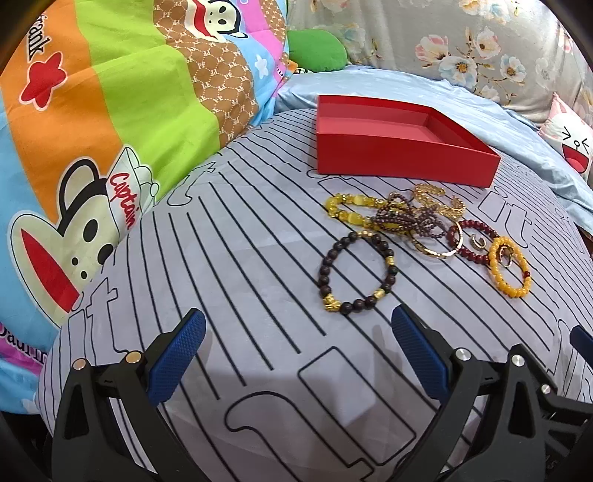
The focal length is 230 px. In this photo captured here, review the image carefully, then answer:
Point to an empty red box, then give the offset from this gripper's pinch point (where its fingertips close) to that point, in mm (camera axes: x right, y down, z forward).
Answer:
[400,156], offset (112, -126, 85)

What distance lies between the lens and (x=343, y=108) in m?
0.383

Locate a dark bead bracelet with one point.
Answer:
(357, 274)

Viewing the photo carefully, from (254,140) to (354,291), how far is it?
28.3 centimetres

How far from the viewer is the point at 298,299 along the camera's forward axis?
146mm

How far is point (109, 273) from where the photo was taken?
0.162 meters

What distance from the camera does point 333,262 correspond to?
16.5cm

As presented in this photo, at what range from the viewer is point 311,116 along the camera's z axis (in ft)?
1.357

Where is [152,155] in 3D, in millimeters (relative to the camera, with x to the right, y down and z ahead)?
(-189, -113, 241)

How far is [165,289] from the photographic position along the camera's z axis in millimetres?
153

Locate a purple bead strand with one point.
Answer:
[404,219]

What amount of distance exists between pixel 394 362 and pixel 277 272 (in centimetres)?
10.0

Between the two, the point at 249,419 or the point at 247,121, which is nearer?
the point at 249,419

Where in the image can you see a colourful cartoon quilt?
(93, 130)

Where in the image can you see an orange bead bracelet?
(510,273)

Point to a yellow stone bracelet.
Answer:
(352, 216)

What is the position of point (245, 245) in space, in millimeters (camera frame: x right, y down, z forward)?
(-40, 3, 181)

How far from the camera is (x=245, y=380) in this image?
109 mm

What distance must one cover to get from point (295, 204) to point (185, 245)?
0.108 m

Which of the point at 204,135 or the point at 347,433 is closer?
the point at 347,433

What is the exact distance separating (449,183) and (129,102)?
425 millimetres

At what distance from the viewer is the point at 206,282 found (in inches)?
6.20

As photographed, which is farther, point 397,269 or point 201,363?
point 397,269
